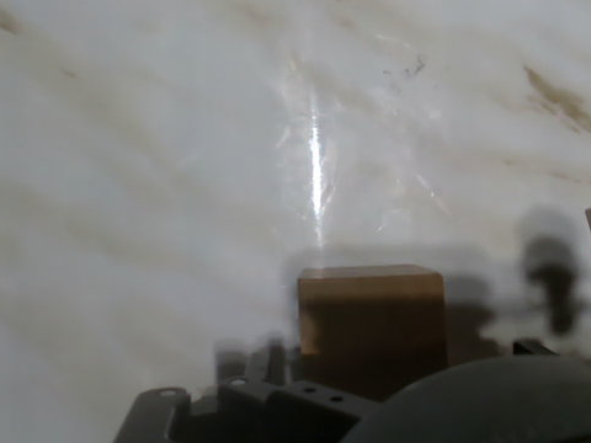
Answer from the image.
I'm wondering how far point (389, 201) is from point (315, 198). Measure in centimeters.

3.7

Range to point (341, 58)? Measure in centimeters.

28.1

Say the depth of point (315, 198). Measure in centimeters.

28.0

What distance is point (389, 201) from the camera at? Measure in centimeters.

27.8

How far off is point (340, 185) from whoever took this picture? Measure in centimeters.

28.0

